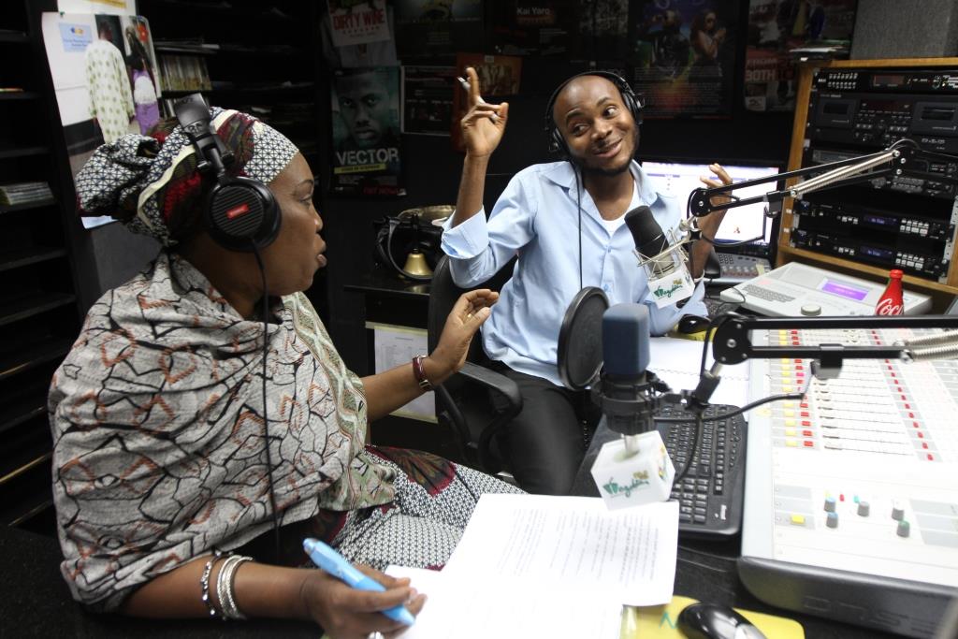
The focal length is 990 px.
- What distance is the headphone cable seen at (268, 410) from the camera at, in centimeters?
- about 148.4 cm
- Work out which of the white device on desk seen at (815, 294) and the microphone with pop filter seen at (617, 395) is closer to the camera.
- the microphone with pop filter
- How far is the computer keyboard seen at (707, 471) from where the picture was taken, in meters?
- about 1.564 m
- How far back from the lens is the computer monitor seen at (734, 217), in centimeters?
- about 289.6 cm
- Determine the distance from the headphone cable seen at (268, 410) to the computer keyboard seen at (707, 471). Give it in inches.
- about 27.1 in
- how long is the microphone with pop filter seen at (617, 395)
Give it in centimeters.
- about 26.8 cm
